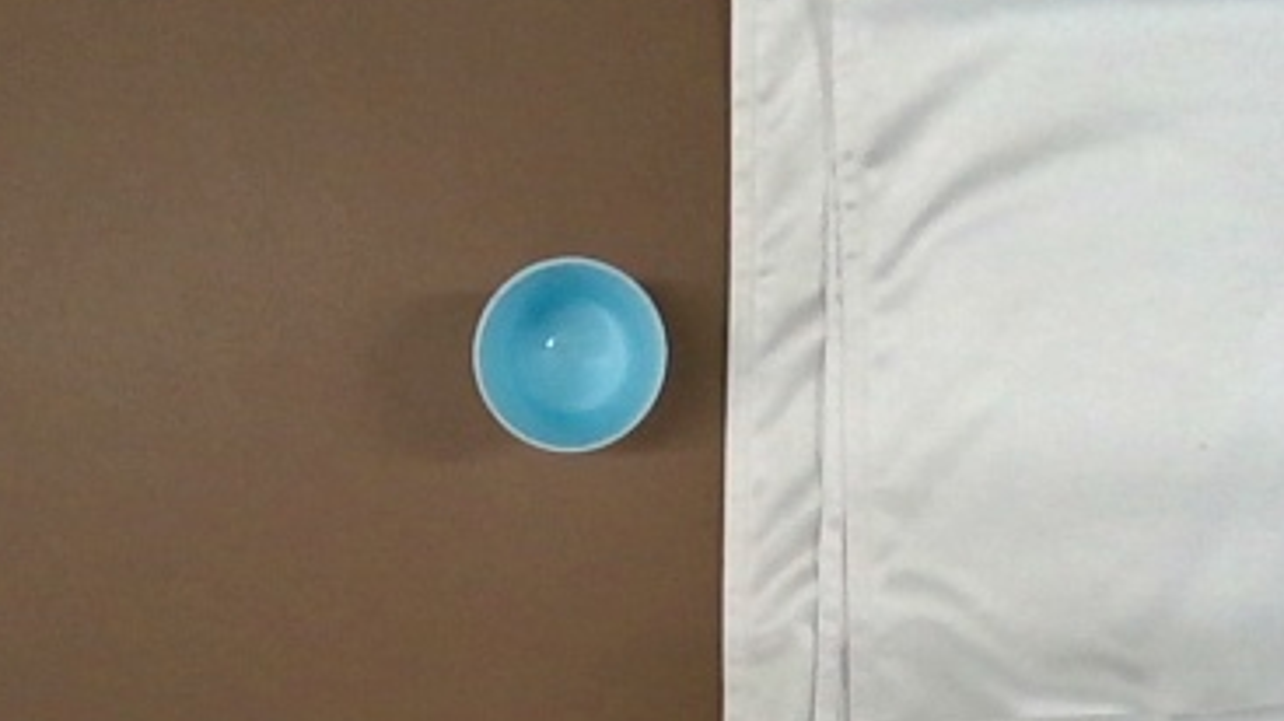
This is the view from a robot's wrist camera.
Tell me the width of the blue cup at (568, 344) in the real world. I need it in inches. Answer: 3.3 inches
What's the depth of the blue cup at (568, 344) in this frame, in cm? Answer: 61.5 centimeters
